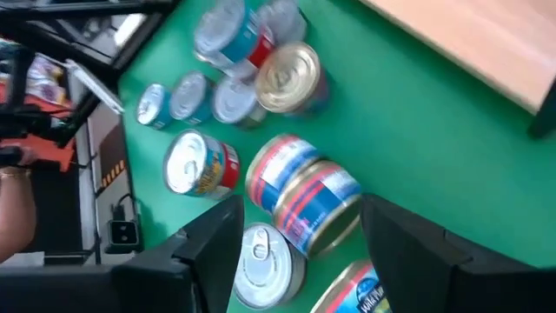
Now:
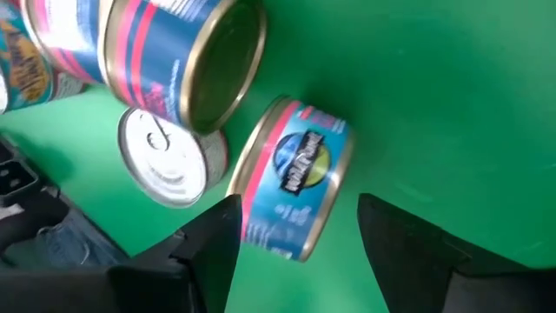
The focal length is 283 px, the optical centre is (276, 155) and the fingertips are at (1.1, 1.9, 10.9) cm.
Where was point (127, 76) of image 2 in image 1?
[289, 213]
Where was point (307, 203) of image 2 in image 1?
out of view
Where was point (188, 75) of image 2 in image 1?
[324, 225]
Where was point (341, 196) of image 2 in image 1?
out of view
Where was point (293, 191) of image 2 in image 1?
[364, 312]
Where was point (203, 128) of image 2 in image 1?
[311, 256]
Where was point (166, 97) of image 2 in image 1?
[306, 230]
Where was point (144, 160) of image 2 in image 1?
[243, 263]
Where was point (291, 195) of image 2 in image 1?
out of view
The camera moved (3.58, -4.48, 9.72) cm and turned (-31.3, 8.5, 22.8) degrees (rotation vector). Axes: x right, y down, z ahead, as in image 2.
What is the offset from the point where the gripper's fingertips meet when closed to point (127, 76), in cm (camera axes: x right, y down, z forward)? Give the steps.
Match in image 1: (289, 213)
Lens distortion: small
Corrected for the turn = (289, 213) rotated by (31.3, -8.5, -22.8) degrees = (237, 56)
Shift in x = 237 − 127 = 110 px
Pixels from centre = 237 − 276 = -39 px
Depth = (focal length × move right − pixels from centre × move ahead) / shift = (283 × 3.58 − (-39) × 9.72) / 110 = (1013.14 − (-379.08)) / 110 = 1392.22 / 110 = 12.7 cm
Right of the camera = (x − centre x) × depth / focal length = (127 − 276) × 12.7 / 283 = -6.7 cm
Down from the camera = (y − centre y) × depth / focal length = (76 − 155) × 12.7 / 283 = -3.5 cm
Offset = (right, down, depth) − fingertips = (-6.7, -3.5, 12.7) − (1.1, 1.9, 10.9) = (-7.8, -5.4, 1.8) cm
Would the fingertips close on that exact spot? no
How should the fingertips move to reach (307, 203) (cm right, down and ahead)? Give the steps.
Match in image 1: out of view, so can't triangulate
Estimated depth ≈ 11.9 cm
Right of the camera = (x − centre x) × depth / focal length = (307 − 276) × 11.9 / 283 = 1.3 cm
Down from the camera = (y − centre y) × depth / focal length = (203 − 155) × 11.9 / 283 = 2.0 cm
Offset = (right, down, depth) − fingertips = (1.3, 2.0, 11.9) − (1.1, 1.9, 10.9) = (0.2, 0.1, 1.0) cm
Would the fingertips close on that exact spot? maybe
